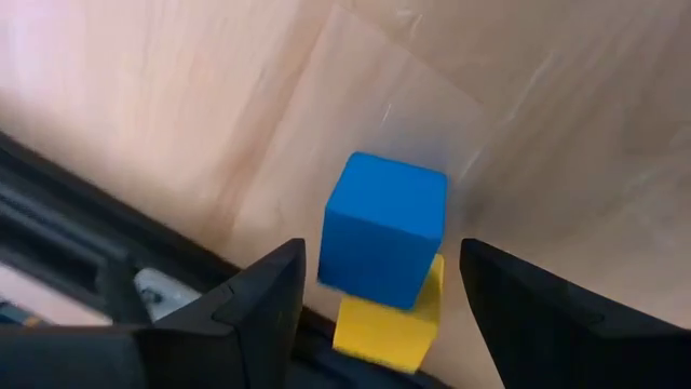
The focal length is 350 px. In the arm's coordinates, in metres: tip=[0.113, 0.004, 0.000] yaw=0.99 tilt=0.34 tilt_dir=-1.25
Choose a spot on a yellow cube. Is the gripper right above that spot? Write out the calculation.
Yellow cube: pixel (394, 323)
Where the gripper would land: (380, 259)
Offset right in the picture ~ 0.006 m
Offset up in the picture ~ -0.006 m
Picture right, in the arm's axes = (cos(yaw), sin(yaw)) = (cos(0.99), sin(0.99)) = (0.549, 0.836)
Picture up, in the arm's axes = (-sin(yaw), cos(yaw)) = (-0.836, 0.549)
Move = offset right * picture right + offset up * picture up = 0.006 * (0.549, 0.836) + (-0.006) * (-0.836, 0.549) = (0.008, 0.002) m
New position = tip + move = (0.113, 0.004) + (0.008, 0.002) = (0.121, 0.006) m
Length of the move = sqrt(0.008**2 + 0.002**2) = 0.008 m
Lined up (within 0.02 m)? 0.008 < 0.02, so yes
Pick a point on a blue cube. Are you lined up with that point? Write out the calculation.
Blue cube: pixel (384, 220)
Where the gripper would land: (380, 259)
Offset right in the picture ~ 0.002 m
Offset up in the picture ~ 0.029 m
Picture right, in the arm's axes = (cos(yaw), sin(yaw)) = (cos(0.99), sin(0.99)) = (0.549, 0.836)
Picture up, in the arm's axes = (-sin(yaw), cos(yaw)) = (-0.836, 0.549)
Move = offset right * picture right + offset up * picture up = 0.002 * (0.549, 0.836) + 0.029 * (-0.836, 0.549) = (-0.023, 0.018) m
New position = tip + move = (0.113, 0.004) + (-0.023, 0.018) = (0.090, 0.022) m
Length of the move = sqrt((-0.023)**2 + 0.018**2) = 0.029 m
Lined up (within 0.02 m)? 0.029 >= 0.02, so no
